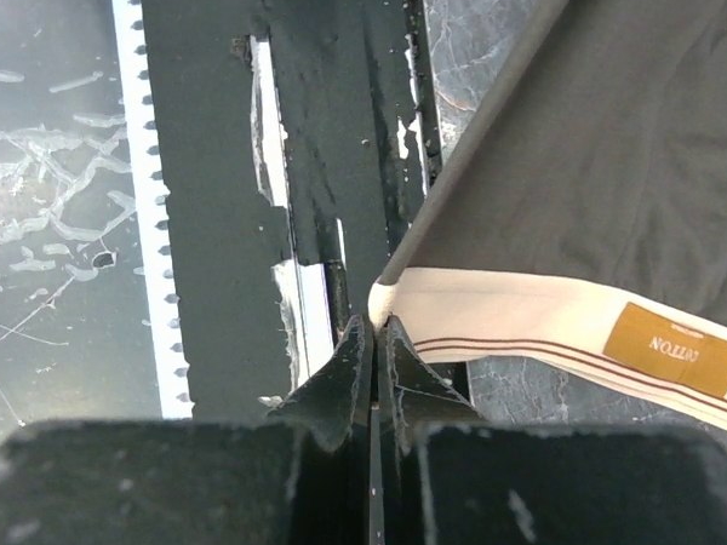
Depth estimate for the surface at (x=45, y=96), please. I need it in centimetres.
23.4 centimetres
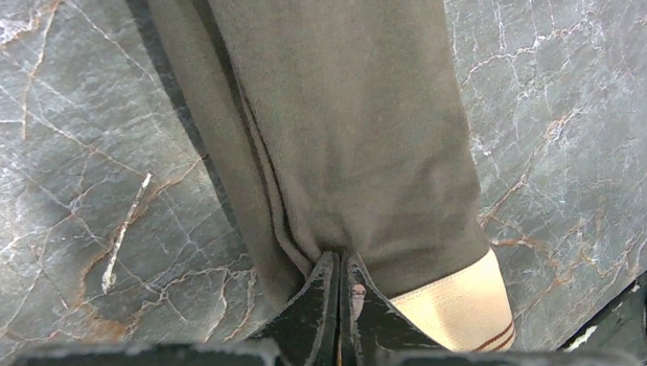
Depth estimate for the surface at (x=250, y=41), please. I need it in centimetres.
12.1 centimetres
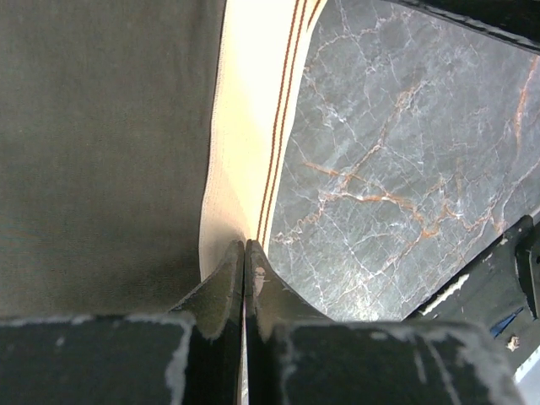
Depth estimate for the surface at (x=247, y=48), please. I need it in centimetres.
14.4 centimetres
